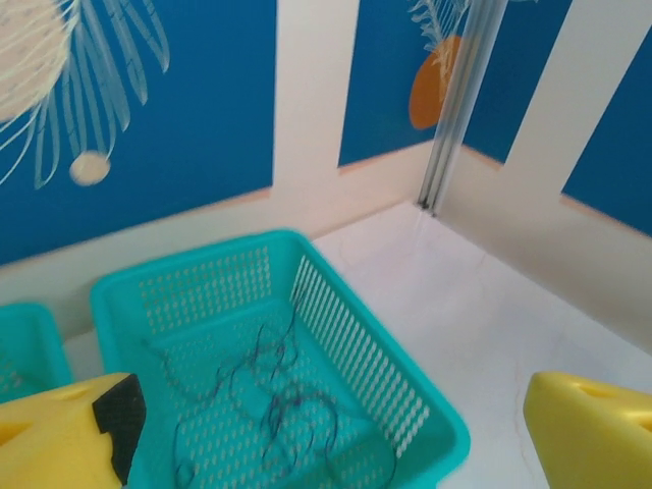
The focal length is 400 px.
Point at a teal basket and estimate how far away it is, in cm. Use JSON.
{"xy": [277, 384], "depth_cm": 47.3}
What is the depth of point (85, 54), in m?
0.358
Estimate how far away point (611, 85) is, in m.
0.568
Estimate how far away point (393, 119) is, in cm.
68.0
